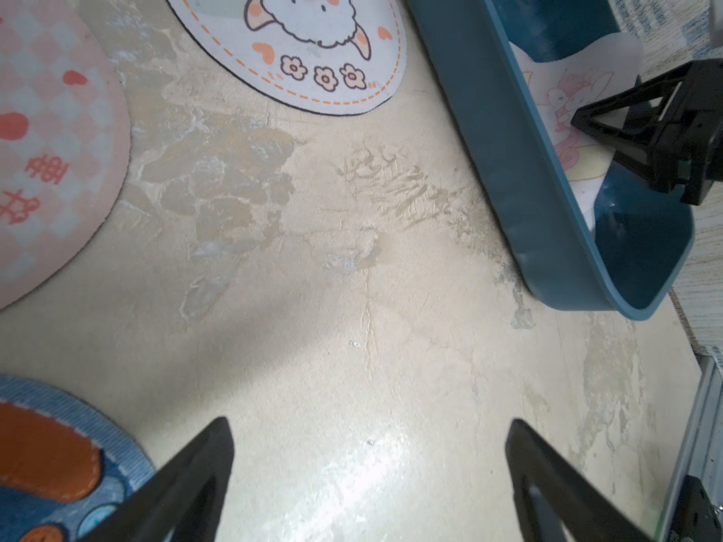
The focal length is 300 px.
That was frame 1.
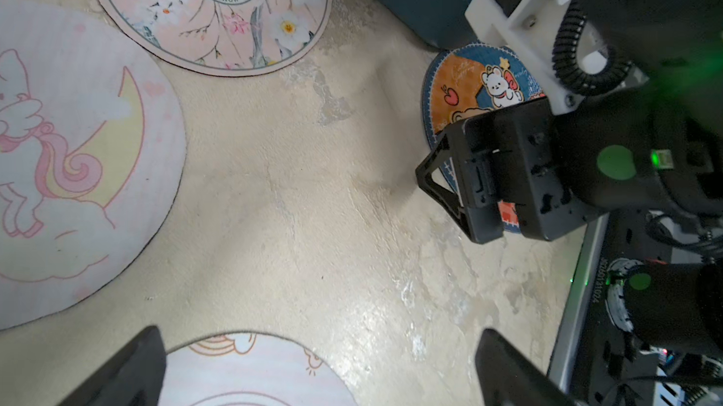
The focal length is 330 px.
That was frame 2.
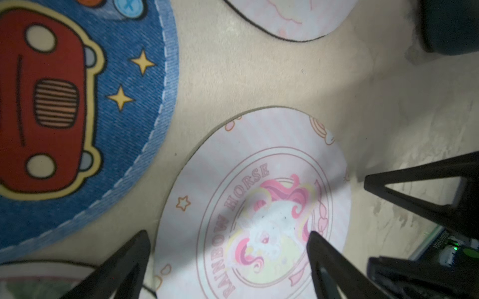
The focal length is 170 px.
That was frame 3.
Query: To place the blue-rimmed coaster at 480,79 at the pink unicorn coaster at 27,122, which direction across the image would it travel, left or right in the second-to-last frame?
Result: left
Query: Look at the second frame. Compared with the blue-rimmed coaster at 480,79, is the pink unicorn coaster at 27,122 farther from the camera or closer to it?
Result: closer
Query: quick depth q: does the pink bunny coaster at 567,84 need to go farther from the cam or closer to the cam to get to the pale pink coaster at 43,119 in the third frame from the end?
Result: closer
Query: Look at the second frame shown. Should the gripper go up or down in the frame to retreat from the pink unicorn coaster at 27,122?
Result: down
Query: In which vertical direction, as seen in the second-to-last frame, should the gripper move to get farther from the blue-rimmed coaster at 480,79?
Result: down
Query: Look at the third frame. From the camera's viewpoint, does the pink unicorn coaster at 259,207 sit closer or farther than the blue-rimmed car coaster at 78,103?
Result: farther
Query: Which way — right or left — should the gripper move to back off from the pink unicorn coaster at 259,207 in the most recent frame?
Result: left
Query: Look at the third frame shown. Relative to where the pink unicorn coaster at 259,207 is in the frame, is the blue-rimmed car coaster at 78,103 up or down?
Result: up
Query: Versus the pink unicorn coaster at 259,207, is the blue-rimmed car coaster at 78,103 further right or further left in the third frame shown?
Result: left
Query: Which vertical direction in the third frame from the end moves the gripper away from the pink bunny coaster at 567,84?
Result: down
